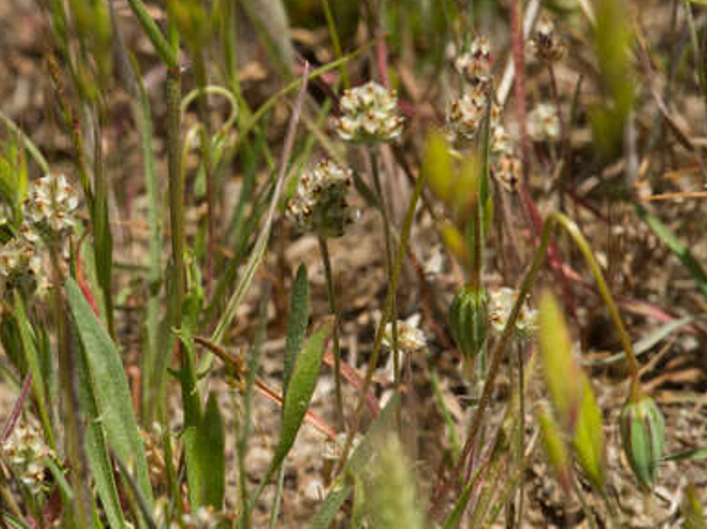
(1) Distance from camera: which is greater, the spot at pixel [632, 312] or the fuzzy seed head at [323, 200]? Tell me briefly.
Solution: The spot at pixel [632, 312], it's more distant.
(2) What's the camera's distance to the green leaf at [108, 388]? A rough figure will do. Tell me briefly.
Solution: The camera is 0.21 m from the green leaf at [108, 388].
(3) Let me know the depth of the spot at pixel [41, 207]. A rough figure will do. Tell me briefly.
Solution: I'd estimate 0.20 m.
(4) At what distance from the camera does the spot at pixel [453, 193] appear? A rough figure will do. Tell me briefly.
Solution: 0.17 m, roughly.
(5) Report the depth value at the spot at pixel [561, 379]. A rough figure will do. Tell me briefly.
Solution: Around 0.16 m.
